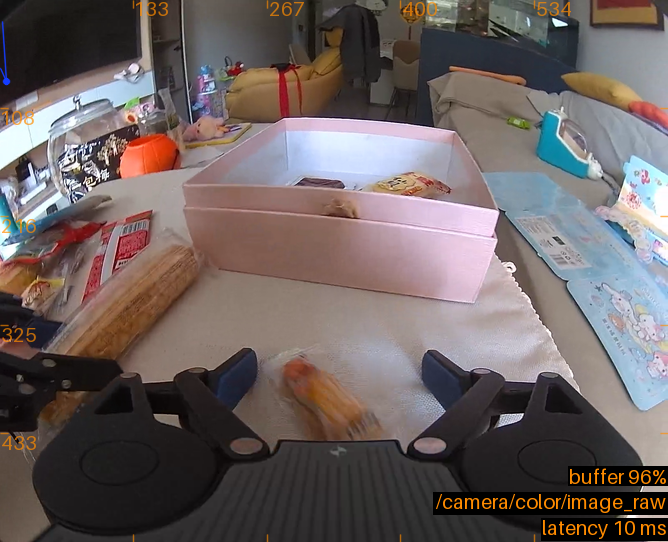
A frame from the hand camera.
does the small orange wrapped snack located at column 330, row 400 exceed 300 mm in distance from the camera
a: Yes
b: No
b
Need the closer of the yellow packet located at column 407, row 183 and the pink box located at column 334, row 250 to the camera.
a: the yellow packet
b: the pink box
b
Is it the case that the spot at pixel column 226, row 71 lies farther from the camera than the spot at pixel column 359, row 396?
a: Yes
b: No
a
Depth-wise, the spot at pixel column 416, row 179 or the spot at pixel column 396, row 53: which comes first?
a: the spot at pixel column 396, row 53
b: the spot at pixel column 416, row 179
b
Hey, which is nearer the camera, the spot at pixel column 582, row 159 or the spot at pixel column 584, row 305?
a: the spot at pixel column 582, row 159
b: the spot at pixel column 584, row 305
b
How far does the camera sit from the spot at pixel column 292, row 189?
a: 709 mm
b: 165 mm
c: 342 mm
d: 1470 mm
b
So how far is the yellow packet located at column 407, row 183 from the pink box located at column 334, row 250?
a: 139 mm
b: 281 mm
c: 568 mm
a
